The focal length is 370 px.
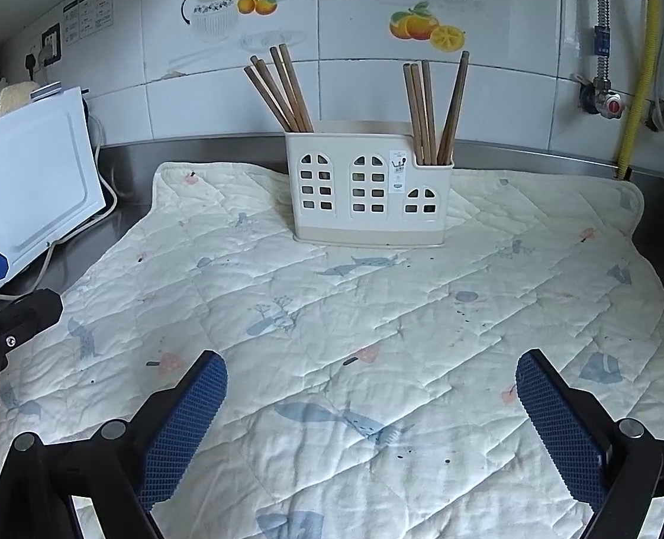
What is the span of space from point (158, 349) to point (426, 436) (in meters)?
0.25

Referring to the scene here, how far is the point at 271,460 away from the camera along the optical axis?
22.5cm

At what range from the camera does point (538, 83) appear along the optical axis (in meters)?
0.38

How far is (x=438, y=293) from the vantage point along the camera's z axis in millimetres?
364

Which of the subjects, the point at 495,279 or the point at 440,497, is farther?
the point at 495,279

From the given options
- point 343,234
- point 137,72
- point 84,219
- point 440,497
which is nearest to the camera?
point 440,497

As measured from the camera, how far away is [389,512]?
0.617 feet

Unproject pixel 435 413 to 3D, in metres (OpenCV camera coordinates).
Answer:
(0.074, 0.107, 0.247)

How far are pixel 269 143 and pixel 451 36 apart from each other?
300 millimetres

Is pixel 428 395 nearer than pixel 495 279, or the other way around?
pixel 428 395

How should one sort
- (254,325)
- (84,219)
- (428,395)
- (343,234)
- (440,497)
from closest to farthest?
(440,497)
(428,395)
(254,325)
(343,234)
(84,219)

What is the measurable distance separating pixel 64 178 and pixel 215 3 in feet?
1.25

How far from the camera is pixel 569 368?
0.26 meters

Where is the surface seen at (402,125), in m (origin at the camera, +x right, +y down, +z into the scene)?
(0.085, -0.178, 0.418)

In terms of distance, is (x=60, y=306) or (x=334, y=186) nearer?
(x=60, y=306)

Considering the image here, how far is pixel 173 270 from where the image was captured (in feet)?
1.40

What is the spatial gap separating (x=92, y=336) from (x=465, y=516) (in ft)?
1.24

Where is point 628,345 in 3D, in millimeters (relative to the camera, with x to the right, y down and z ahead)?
(284, 79, 261)

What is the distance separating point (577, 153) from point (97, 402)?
2.113 feet

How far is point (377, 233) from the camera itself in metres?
0.44

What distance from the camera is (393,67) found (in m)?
0.43

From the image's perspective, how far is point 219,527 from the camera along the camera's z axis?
181 millimetres

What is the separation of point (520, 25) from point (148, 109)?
0.61 metres
